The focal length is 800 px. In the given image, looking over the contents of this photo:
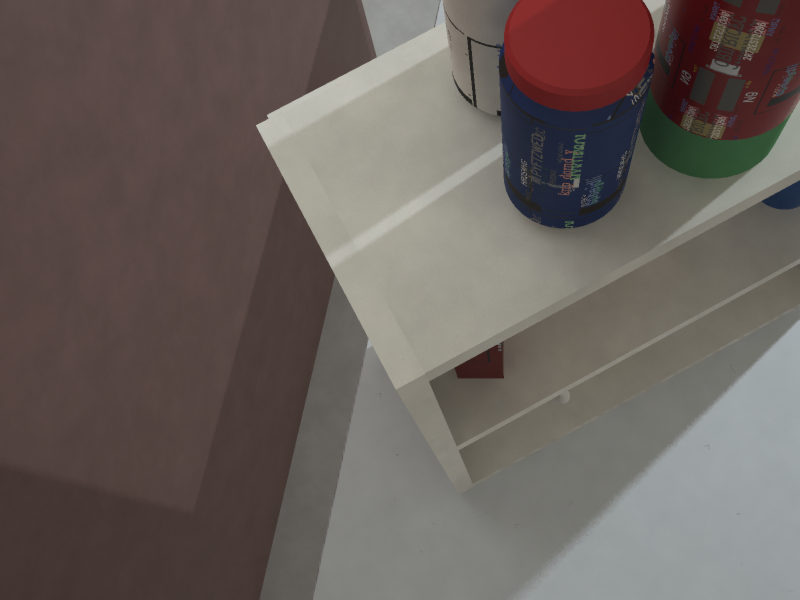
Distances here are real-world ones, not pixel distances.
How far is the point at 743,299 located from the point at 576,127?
1.981 ft

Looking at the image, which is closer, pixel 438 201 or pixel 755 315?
pixel 438 201

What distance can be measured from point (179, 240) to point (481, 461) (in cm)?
45.3

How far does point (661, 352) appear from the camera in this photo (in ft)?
2.81

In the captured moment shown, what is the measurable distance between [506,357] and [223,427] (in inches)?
26.11

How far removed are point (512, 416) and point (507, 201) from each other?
236 millimetres

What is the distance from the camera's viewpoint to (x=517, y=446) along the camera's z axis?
845 millimetres

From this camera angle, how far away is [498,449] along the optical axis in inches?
33.35

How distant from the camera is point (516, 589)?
2.670 feet

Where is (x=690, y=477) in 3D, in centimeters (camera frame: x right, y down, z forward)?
(29.9, 18.3, 82.7)

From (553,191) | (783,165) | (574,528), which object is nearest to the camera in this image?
(553,191)

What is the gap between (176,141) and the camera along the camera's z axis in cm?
94.5

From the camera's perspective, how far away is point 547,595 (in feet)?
2.65

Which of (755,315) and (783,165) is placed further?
(755,315)

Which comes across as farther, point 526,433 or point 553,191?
point 526,433

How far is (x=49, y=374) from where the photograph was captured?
0.77 m

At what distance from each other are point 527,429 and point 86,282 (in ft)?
1.56

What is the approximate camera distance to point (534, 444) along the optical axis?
844mm

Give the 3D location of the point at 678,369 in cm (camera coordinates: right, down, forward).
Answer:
(29.4, 7.3, 84.9)

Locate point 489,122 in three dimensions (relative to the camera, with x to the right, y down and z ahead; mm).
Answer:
(53, -105, 474)

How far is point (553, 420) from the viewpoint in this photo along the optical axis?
0.85m

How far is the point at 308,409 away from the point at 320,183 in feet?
3.76

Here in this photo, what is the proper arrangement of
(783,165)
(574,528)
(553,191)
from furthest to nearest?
(574,528), (783,165), (553,191)
